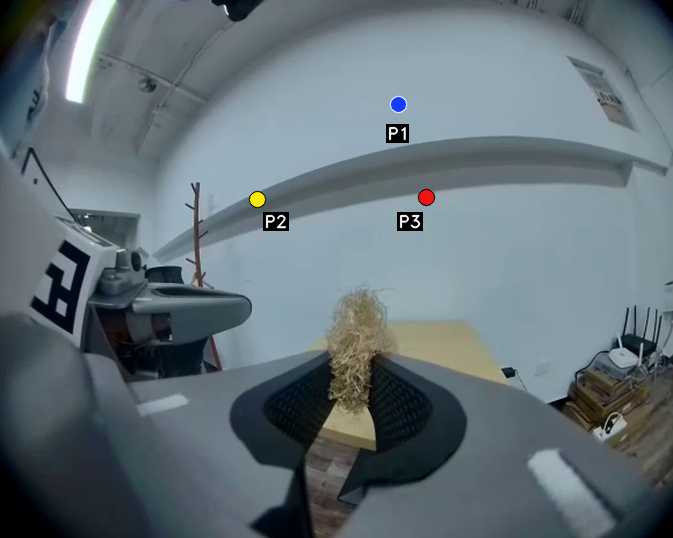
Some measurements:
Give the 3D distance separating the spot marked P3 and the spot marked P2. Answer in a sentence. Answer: The distance separating the spot marked P3 and the spot marked P2 is roughly 91.5 cm.
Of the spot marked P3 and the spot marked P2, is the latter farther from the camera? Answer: yes
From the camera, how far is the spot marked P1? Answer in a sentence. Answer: The distance from the camera to the spot marked P1 is 53.4 cm.
